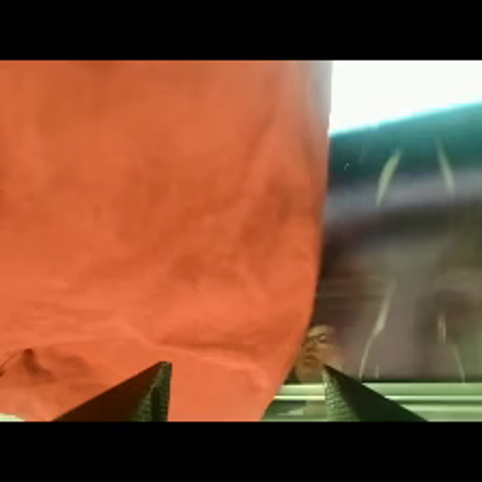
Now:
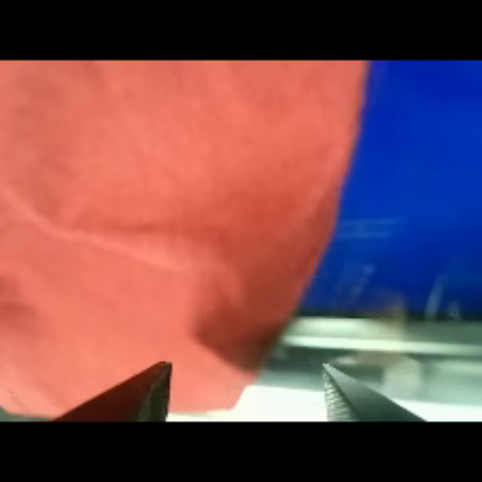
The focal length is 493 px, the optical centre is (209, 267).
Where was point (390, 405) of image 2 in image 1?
on the gripper
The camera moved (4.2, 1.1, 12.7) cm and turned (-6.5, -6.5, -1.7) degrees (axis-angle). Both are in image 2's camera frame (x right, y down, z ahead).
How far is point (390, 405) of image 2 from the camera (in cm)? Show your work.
Same point in image 1: it moves with the camera, so can't triangulate
Depth ≈ 12.7 cm
